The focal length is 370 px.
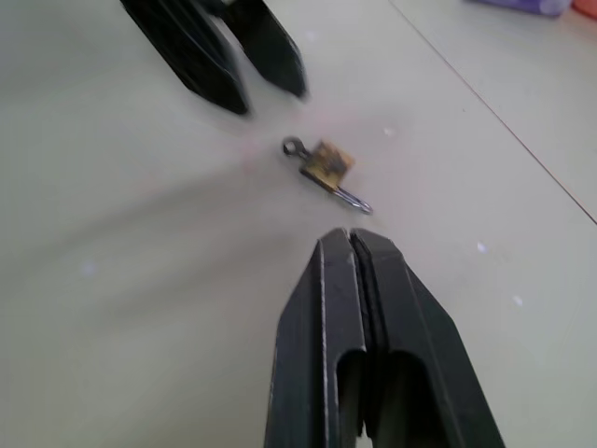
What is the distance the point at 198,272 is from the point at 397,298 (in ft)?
0.366

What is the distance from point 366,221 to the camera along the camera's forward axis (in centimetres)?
20.0

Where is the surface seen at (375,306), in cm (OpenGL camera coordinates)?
(1.4, -1.5, -6.5)

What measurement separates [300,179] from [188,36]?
0.314 feet

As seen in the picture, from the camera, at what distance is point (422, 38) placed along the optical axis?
0.308m

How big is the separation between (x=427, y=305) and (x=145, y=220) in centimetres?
13.8

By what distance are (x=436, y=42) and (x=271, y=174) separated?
0.711 feet

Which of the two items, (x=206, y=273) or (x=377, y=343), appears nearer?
(x=377, y=343)

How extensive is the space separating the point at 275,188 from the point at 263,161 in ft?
0.058

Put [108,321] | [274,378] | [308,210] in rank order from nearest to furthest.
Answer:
[274,378]
[108,321]
[308,210]

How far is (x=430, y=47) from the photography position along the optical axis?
30.5 centimetres

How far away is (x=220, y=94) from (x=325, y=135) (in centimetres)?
9.5

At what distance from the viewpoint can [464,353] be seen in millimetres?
59

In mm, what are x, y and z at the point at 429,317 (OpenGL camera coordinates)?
(23, -16, -63)

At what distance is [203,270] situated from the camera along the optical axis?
0.160 meters

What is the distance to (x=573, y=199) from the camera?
261 mm

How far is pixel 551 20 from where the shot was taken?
1.248ft

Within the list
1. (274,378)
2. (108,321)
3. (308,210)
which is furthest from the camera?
(308,210)

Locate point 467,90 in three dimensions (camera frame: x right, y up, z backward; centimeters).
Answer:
(13.8, 10.6, -29.0)

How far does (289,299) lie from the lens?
68 mm

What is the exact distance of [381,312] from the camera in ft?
0.207
